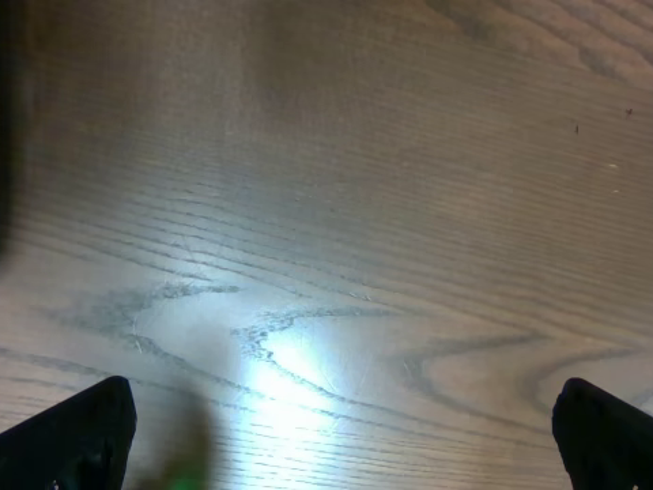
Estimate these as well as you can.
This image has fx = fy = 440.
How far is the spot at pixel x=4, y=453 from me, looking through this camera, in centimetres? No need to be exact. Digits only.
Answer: 6
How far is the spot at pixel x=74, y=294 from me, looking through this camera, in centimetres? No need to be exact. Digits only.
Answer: 27
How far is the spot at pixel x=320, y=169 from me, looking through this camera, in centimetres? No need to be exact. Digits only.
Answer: 27
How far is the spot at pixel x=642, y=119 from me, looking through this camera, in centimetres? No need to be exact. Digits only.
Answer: 29
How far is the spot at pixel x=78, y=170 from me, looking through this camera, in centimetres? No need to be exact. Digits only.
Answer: 26
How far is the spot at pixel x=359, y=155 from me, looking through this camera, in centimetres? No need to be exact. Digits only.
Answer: 27
